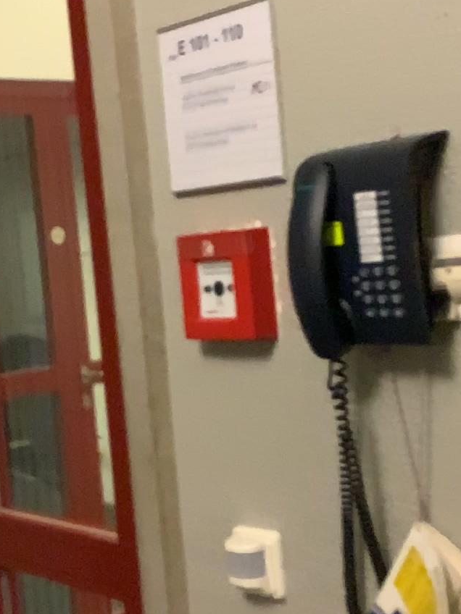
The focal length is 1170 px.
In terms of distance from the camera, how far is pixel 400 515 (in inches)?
49.4

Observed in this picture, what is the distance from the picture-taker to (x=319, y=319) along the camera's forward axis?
124 cm

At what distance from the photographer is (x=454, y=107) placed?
1158 mm

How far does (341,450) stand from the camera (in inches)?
51.7

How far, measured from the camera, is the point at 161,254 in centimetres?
152

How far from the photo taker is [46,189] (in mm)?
3815

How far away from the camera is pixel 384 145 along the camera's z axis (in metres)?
1.18

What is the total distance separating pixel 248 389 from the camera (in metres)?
1.45

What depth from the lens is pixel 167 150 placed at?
58.7 inches
